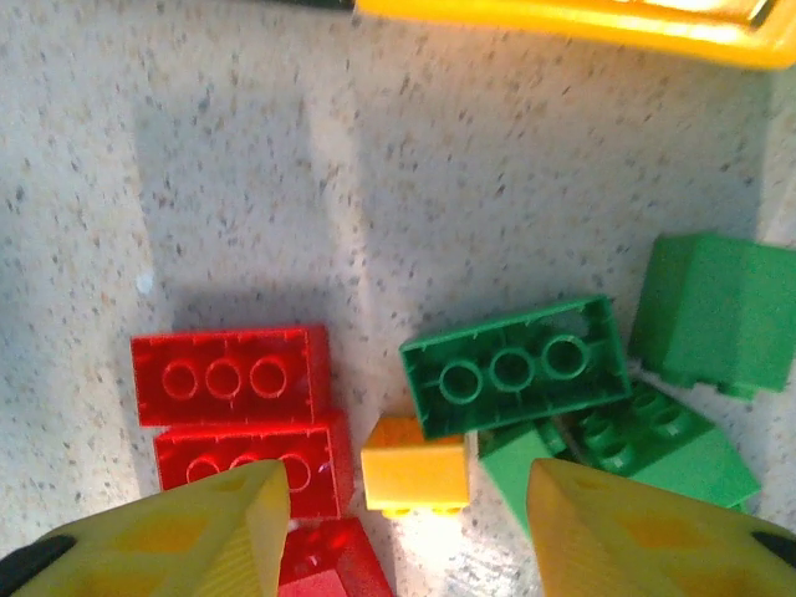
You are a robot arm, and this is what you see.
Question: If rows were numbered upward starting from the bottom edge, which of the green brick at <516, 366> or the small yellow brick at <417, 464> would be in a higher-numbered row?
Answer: The green brick

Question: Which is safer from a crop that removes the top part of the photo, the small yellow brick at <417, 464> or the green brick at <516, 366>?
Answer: The small yellow brick

